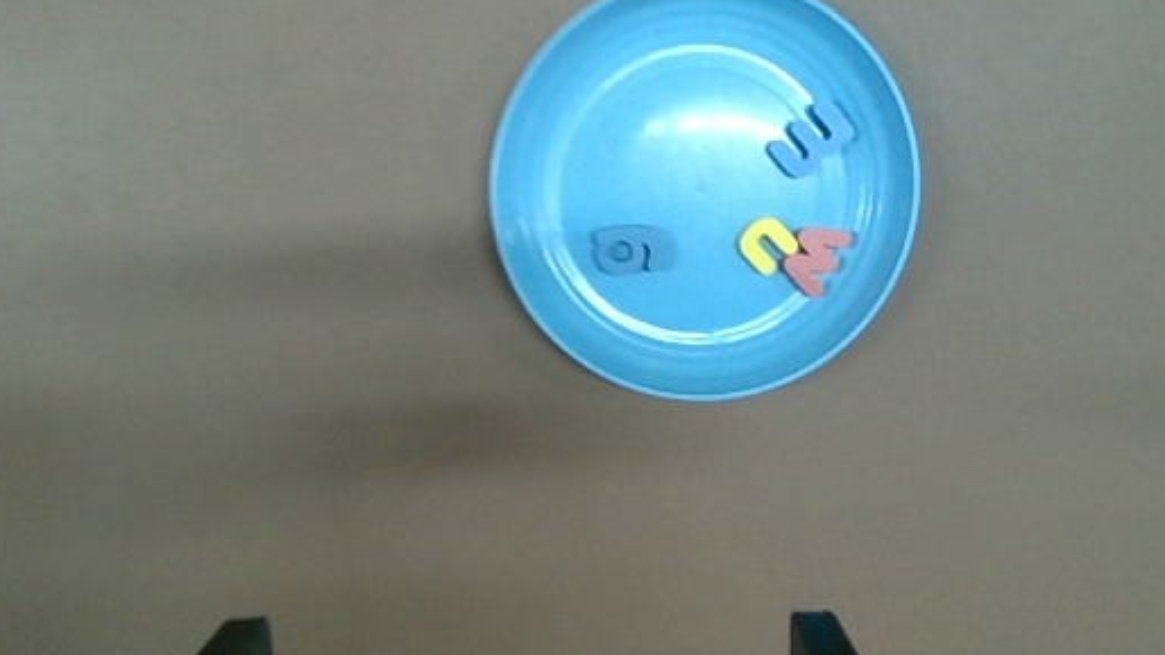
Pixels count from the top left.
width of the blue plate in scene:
20 centimeters.
